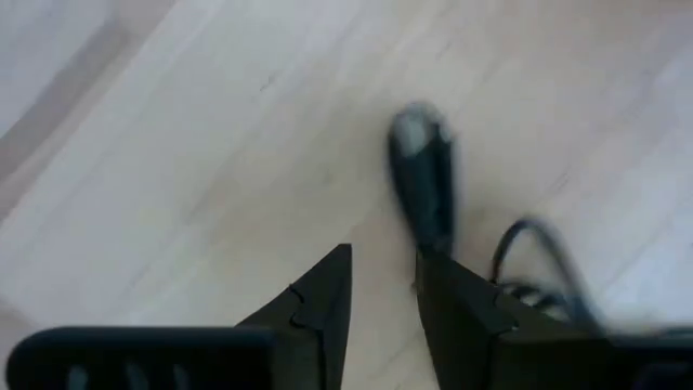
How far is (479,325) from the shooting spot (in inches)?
2.49

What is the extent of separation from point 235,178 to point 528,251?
0.11m

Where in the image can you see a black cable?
[425,194]

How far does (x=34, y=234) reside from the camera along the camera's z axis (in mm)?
120

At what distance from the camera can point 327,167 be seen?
4.91 inches

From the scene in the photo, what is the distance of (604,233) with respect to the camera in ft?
0.45

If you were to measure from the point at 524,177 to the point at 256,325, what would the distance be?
0.11 m

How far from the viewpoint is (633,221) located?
136 mm

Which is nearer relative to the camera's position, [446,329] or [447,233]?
[446,329]

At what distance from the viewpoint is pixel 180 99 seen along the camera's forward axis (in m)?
0.12

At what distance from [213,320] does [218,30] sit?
0.10m

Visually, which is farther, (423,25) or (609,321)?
(609,321)

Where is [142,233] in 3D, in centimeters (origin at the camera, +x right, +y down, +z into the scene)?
(-7.3, 1.2, 12.3)

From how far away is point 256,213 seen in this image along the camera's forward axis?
0.12 meters

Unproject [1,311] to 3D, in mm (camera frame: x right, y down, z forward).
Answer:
(-123, 40, 123)

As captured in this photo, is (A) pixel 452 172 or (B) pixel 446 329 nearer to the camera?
(B) pixel 446 329

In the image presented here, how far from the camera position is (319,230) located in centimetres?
12.8

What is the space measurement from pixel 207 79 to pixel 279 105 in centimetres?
2.5
